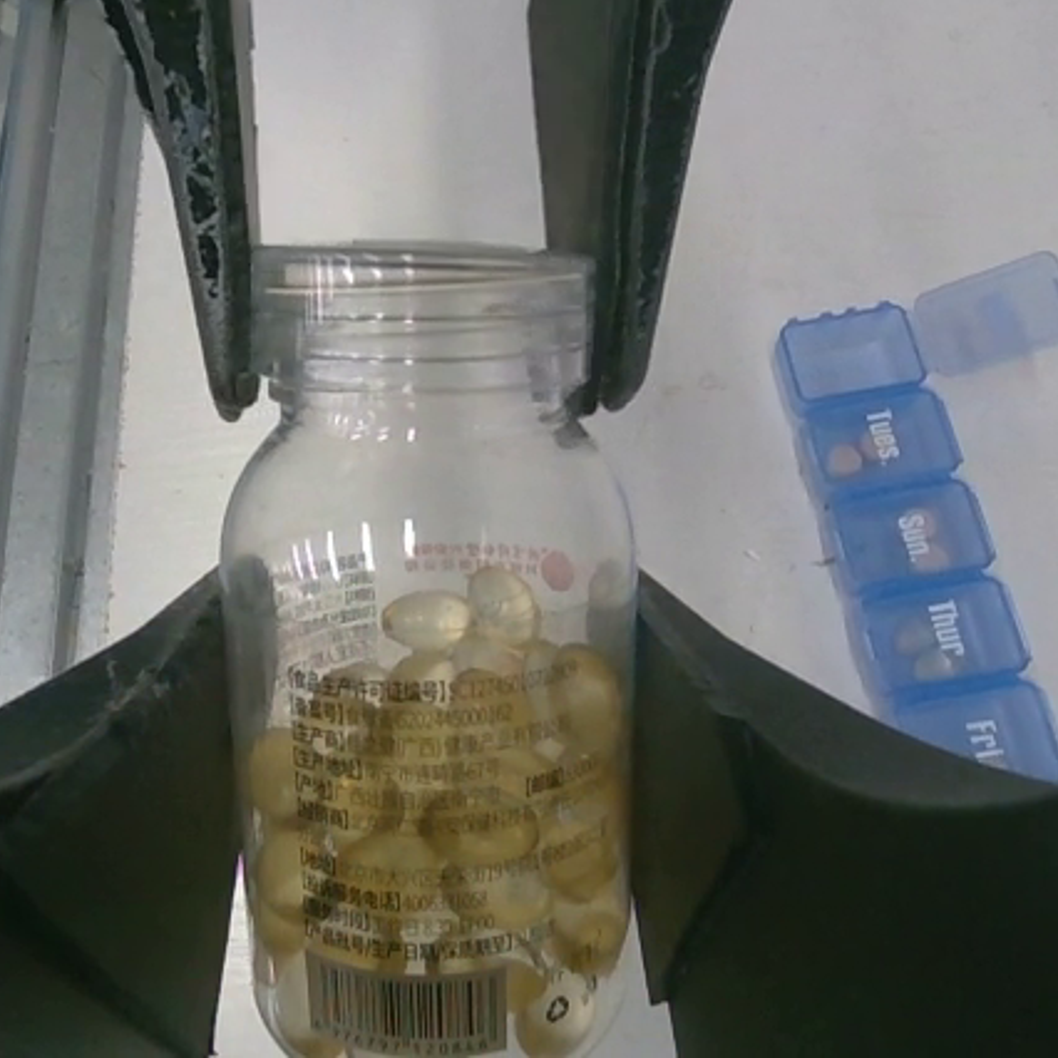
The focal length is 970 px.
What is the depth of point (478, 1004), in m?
0.105
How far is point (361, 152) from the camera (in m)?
0.360
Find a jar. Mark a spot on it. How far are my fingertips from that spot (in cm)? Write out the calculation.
Where the fingertips would meet: at (436, 583), depth ≈ 14.9 cm
Jar: at (428, 555), depth ≈ 10.1 cm
Ahead = object depth - fingertip depth = 10.1 - 14.9 = -4.8 cm
Right of the fingertips ≈ 0.0 cm
Down from the fingertips ≈ -0.9 cm
Total distance = sqrt(ahead^2 + right^2 + down^2) = sqrt((-4.8)^2 + 0.0^2 + (-0.9)^2) = 4.9 cm
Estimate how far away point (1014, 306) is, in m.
0.276
